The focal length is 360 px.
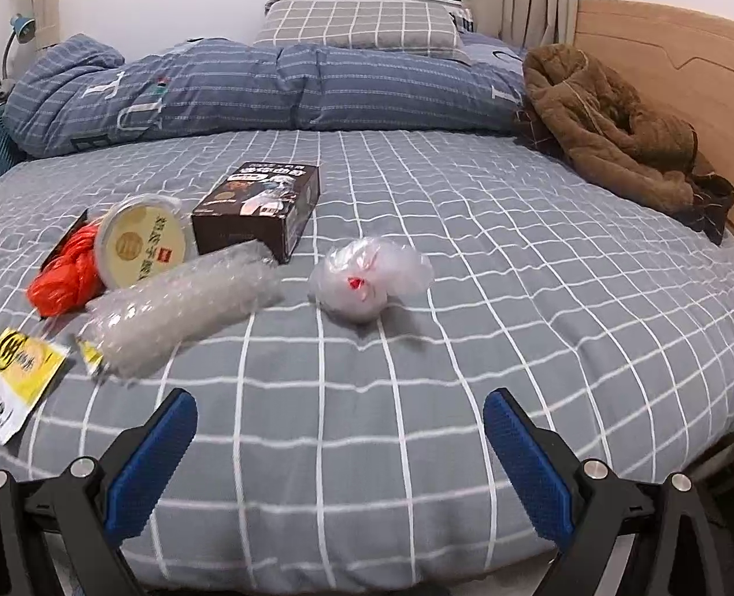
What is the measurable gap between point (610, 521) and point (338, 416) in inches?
6.35

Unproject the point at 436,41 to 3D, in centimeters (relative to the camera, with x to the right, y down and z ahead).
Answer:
(19.9, -68.7, 76.7)

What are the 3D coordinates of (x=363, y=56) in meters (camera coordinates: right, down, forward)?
(0.001, -0.587, 0.726)

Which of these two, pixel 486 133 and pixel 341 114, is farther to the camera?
pixel 486 133

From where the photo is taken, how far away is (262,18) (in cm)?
93.8

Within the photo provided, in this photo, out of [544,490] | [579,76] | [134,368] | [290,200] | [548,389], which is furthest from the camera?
[579,76]

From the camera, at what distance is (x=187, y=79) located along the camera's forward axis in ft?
2.161

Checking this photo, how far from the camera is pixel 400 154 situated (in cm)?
64.1

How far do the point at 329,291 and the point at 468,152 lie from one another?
0.595 m

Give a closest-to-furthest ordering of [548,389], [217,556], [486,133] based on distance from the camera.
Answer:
[217,556] < [548,389] < [486,133]

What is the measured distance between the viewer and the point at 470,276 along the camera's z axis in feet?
1.047

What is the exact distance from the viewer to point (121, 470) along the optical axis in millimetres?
60

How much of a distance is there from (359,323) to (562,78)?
0.865 metres

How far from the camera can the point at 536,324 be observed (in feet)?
0.878

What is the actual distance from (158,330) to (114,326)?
3.0 cm

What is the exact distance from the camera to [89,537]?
0.125 feet

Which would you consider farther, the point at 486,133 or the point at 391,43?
the point at 486,133

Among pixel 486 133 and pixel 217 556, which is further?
pixel 486 133

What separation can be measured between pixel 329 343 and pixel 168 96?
2.679 ft

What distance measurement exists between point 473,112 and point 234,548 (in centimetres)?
98.1

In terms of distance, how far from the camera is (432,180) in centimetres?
51.1

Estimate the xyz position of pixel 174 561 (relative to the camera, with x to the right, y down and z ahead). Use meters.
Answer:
(-0.099, 0.141, 0.129)

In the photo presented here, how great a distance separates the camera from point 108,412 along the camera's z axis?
16.2 centimetres
